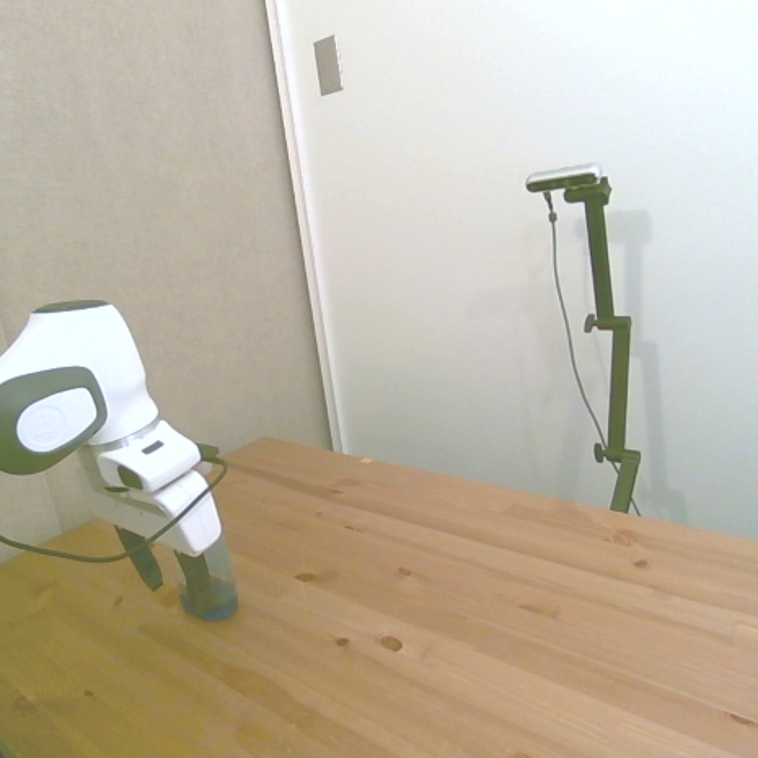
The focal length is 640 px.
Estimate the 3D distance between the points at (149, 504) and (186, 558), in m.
0.069
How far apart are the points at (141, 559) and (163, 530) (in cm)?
12.1
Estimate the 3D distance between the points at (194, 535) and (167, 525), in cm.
3.5
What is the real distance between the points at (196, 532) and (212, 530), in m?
0.019
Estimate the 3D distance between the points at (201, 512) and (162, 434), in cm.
8.8
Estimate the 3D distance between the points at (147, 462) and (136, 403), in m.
0.061
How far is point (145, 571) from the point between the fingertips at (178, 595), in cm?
4.9
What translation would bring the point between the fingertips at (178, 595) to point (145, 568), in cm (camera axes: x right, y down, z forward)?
-4.1, -2.8, 1.2
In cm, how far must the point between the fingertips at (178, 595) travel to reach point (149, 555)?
5.8
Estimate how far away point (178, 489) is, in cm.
60.8
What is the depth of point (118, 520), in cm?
69.9
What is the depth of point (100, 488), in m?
0.702
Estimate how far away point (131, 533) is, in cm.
71.7
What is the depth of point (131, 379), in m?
0.615
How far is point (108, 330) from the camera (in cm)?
59.6
